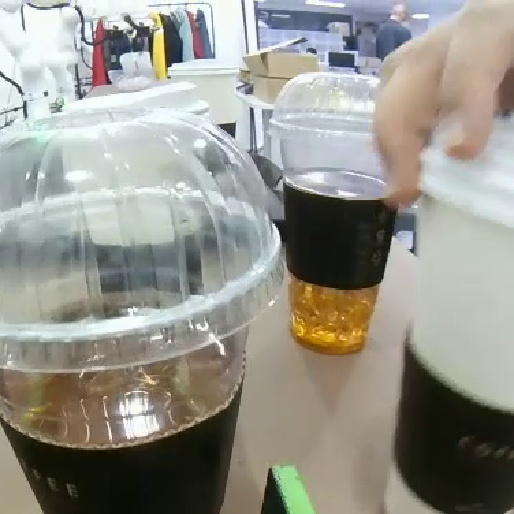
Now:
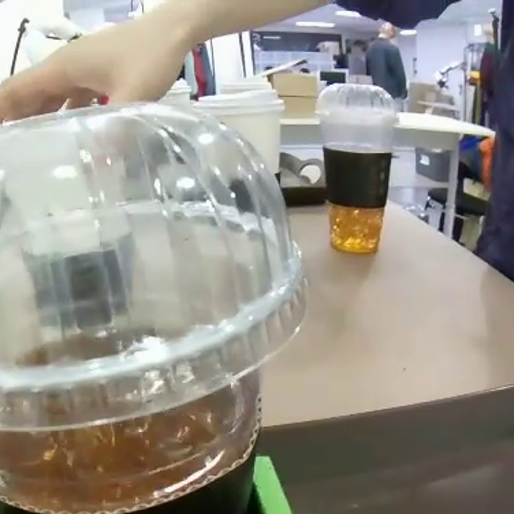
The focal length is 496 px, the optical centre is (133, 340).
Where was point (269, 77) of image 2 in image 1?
[263, 56]
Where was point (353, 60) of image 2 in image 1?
[363, 42]
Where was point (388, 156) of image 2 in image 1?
[391, 204]
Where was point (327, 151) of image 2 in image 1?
[289, 189]
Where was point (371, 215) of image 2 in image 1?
[356, 300]
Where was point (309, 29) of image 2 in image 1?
[319, 8]
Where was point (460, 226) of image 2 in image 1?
hidden
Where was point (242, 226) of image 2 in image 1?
moved
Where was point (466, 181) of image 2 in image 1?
hidden
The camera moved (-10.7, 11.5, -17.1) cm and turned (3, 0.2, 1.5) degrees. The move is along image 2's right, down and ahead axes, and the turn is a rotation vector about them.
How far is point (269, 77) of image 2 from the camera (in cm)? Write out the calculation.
Same point in image 1: (263, 56)
Lens distortion: too large to triangulate
Depth ≈ 163.2 cm
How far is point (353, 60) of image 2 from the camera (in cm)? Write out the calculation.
Same point in image 1: (363, 42)
Lens distortion: too large to triangulate
Depth ≈ 499.4 cm
